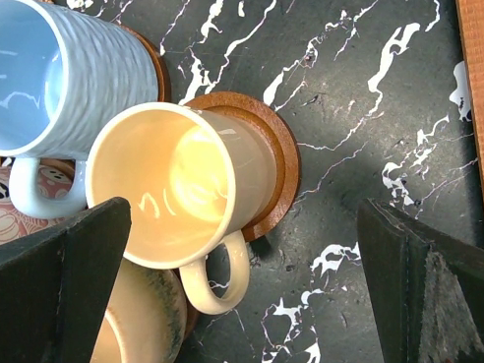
To center on the brown coaster near (230, 103), the arm must translate left.
Projected onto the approach axis, the distance from the fingertips to the brown coaster near (230, 103) comes to 12 cm.
